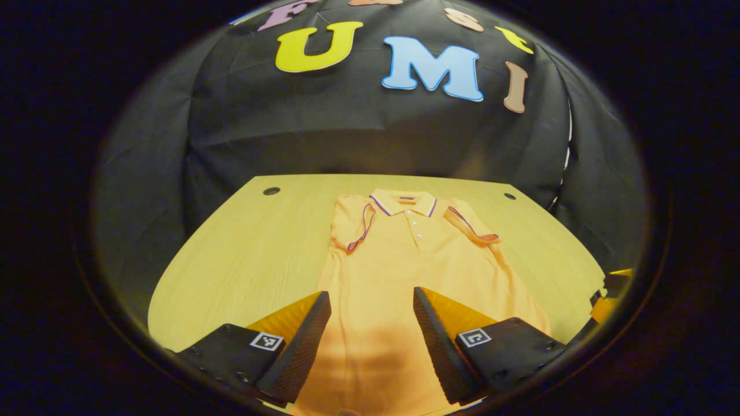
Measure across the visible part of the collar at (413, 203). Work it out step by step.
Real size ≈ 16.3 cm
Endpoints: (375, 201), (435, 205)
Apparent size = √((435 − 375)² + (205 − 201)²) = 60 px
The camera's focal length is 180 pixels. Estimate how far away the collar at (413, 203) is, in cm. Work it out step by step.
Distance from the camera = focal length × real size ÷ apparent size = 180 × 16.3 ÷ 60 = 48.9 cm
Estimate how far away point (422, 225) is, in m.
0.400
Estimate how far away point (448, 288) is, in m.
0.239
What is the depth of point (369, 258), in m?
0.304
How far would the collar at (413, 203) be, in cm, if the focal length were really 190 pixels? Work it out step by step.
Distance from the camera = focal length × real size ÷ apparent size = 190 × 16.3 ÷ 60 = 51.6 cm
